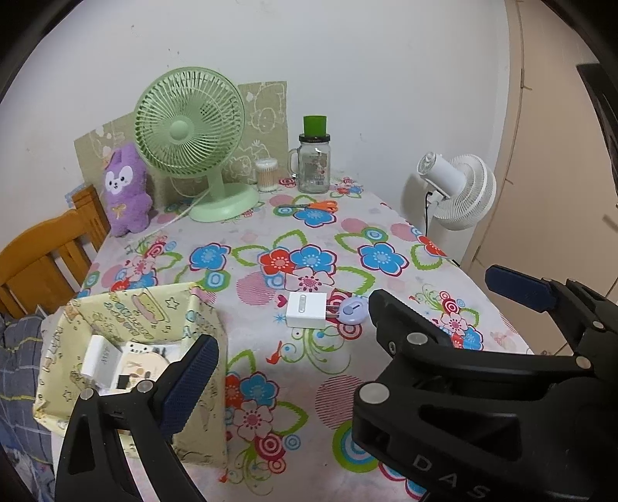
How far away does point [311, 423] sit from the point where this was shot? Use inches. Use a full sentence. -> From where the picture was taken, point [311, 423] is about 8 in away.
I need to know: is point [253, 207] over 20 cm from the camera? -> Yep
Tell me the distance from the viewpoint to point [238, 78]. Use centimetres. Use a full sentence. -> The range from the camera to point [238, 78] is 41 cm.
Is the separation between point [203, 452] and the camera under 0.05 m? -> Nope
